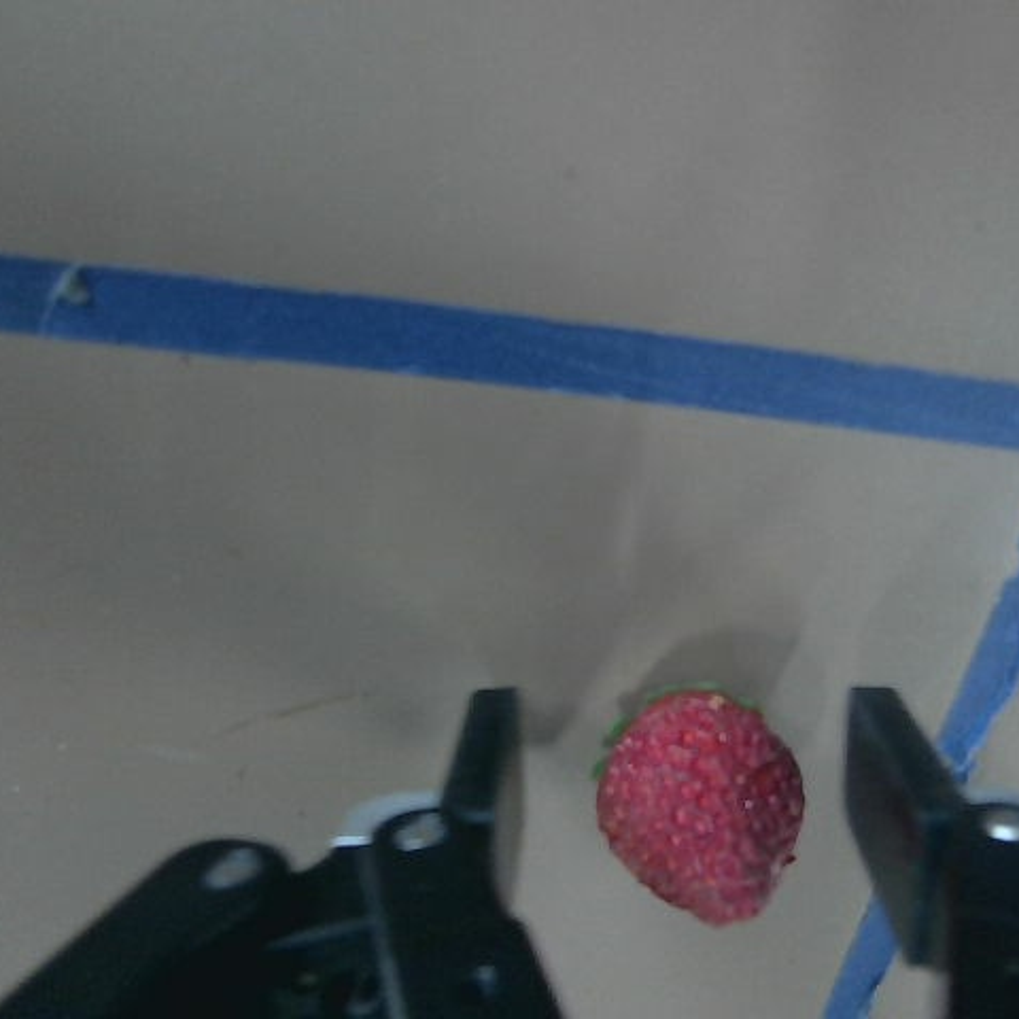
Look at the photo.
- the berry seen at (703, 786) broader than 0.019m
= yep
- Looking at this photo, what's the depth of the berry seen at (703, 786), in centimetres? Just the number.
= 13.9
